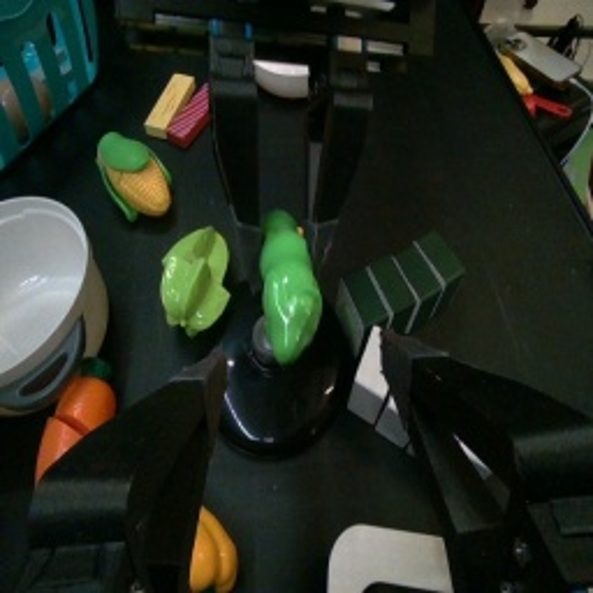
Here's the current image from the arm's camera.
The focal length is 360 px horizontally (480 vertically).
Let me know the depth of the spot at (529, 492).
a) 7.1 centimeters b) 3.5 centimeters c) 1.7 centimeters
a) 7.1 centimeters
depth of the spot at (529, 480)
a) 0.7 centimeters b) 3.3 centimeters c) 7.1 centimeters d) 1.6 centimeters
c) 7.1 centimeters
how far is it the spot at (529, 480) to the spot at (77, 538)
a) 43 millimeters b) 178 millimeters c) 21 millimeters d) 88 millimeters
d) 88 millimeters
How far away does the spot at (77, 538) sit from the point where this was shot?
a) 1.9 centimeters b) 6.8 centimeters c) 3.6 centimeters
b) 6.8 centimeters
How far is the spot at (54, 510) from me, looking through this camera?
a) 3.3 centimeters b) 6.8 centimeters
b) 6.8 centimeters
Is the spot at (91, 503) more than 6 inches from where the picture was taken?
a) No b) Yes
a) No
